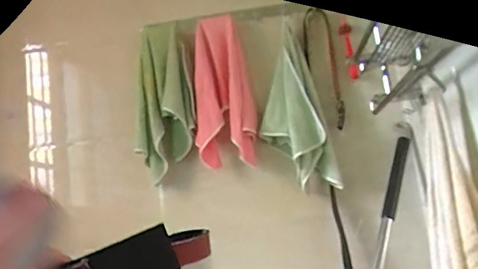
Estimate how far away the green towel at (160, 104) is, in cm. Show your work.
Opposite edges: (165, 23), (157, 185)
Physical size ≈ 44.3 cm
Size in the image = √((165 − 157)² + (185 − 23)²) = 162 px
Focal length ≈ 440 px
Depth = focal length × physical size ÷ size in the image = 440 × 44.3 ÷ 162 = 120.3 cm
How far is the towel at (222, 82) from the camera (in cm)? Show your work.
Opposite edges: (219, 16), (219, 167)
Physical size ≈ 41.1 cm
Size in the image = 167 − 16 = 151 px
Depth = focal length × physical size ÷ size in the image = 440 × 41.1 ÷ 151 = 119.8 cm
